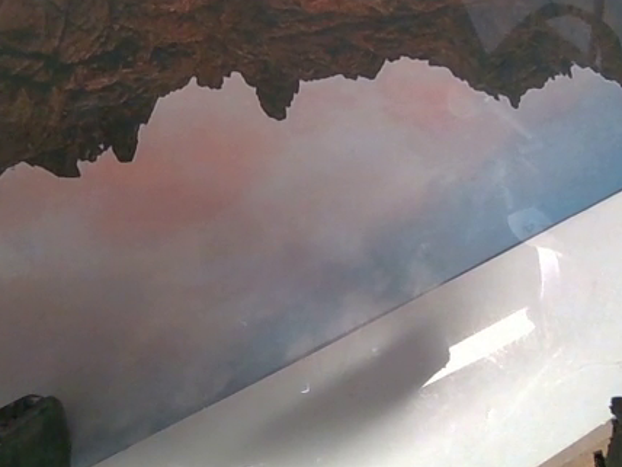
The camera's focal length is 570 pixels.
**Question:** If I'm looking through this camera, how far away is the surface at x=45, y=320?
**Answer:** 11.1 centimetres

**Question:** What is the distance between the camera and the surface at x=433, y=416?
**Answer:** 13.8 centimetres

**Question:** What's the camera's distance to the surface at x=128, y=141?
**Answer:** 11.1 centimetres

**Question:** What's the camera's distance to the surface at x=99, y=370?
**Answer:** 11.5 centimetres

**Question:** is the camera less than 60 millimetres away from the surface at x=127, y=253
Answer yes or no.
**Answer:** no

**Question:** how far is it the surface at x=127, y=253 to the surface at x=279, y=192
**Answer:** 3.3 centimetres

